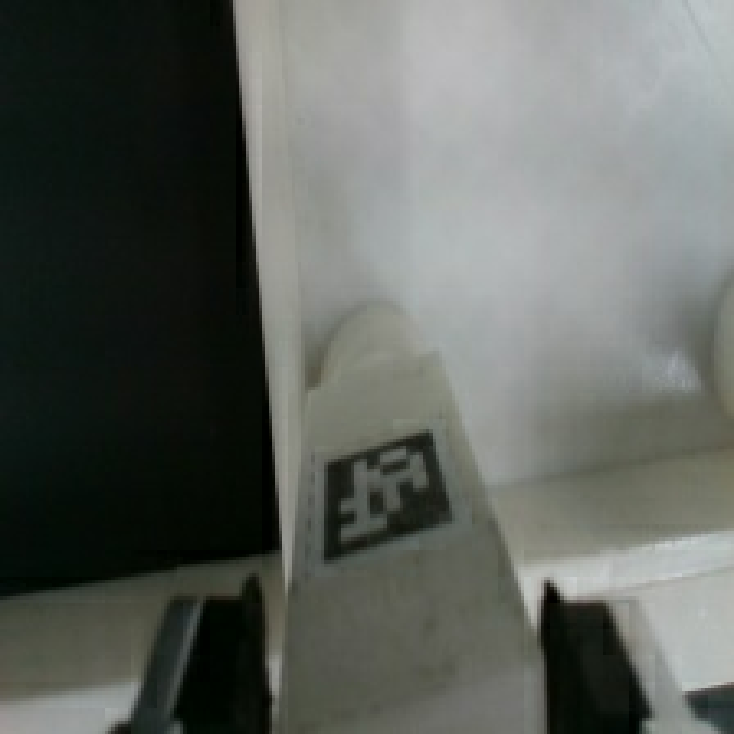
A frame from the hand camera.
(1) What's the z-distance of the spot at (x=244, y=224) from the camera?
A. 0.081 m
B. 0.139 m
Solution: B.
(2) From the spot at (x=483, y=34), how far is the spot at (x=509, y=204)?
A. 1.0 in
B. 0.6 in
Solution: A.
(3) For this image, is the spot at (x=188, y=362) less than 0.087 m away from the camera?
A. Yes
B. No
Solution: B.
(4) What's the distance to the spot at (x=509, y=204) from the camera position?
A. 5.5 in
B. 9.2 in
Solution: A.
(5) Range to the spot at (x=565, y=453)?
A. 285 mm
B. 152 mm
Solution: B.
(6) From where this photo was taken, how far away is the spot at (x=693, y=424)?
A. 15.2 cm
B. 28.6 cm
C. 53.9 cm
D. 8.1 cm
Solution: A.
